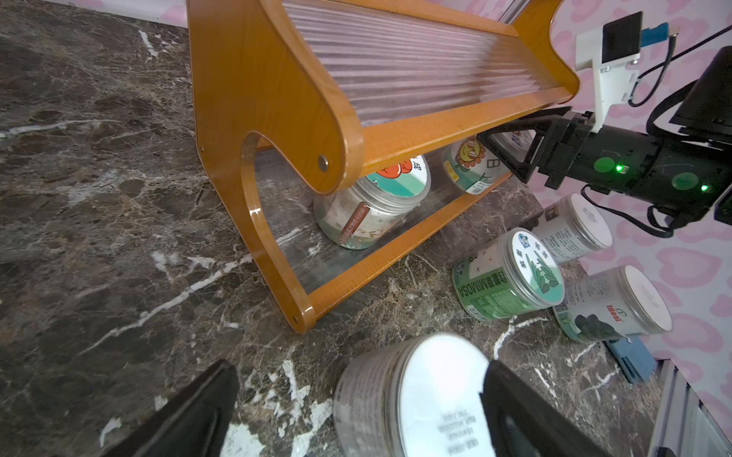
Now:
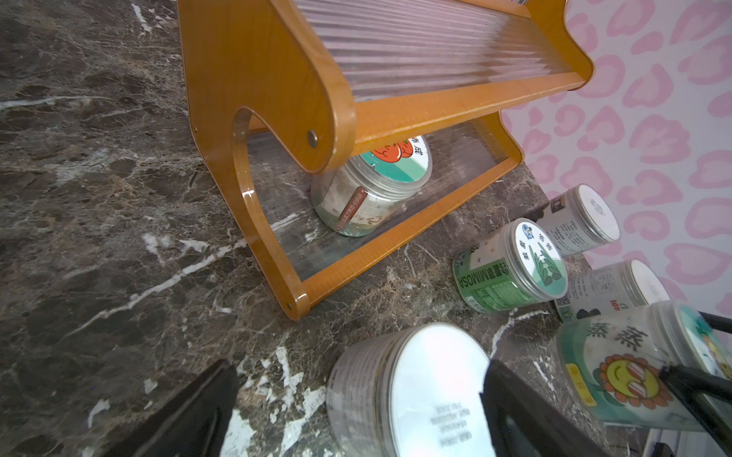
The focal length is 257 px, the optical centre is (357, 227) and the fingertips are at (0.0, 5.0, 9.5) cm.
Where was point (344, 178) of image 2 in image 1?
[347, 194]
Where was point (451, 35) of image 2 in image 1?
[443, 58]
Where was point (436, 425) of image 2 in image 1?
[443, 433]
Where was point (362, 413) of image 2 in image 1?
[371, 423]
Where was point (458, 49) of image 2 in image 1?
[449, 70]
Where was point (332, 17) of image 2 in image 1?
[334, 47]
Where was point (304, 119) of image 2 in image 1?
[315, 145]
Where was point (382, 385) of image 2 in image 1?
[390, 396]
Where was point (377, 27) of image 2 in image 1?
[374, 54]
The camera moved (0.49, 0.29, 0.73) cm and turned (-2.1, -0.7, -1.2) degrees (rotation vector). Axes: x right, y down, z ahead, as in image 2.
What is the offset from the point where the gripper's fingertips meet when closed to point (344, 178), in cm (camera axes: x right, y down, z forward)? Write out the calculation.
Match in image 1: (347, 194)
Lens distortion: small
With the camera's turn undone = (347, 194) rotated by (2.1, 0.7, 1.2) degrees = (351, 184)
Shift in x = 351 - 344 = 7 px, too small to triangulate
Depth by eye ≈ 20.1 cm
Right of the camera ≈ -1.1 cm
Down from the camera ≈ -3.6 cm
Offset = (right, down, depth) - fingertips = (-1.1, -3.6, 20.1) - (0.0, 5.0, 9.5) = (-1.1, -8.6, 10.6) cm
Between the fingers? no
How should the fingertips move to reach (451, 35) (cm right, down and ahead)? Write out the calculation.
Match in image 1: (443, 58)
Lens distortion: small
With the camera's turn undone = (443, 58) rotated by (2.1, 0.7, 1.2) degrees = (452, 45)
Shift in y = 45 - 35 = 10 px
Pixels from centre = 45 - 227 = -182 px
Depth = (focal length * move down - pixels from centre * move ahead) / shift = (257 * 0.29 - (-182) * 0.73) / 10 = (74.53 - (-132.86)) / 10 = 207.39 / 10 = 20.7 cm
Right of the camera ≈ 7.6 cm
Down from the camera ≈ -14.5 cm
Offset = (right, down, depth) - fingertips = (7.6, -14.5, 20.7) - (0.0, 5.0, 9.5) = (7.6, -19.5, 11.2) cm
Between the fingers? no
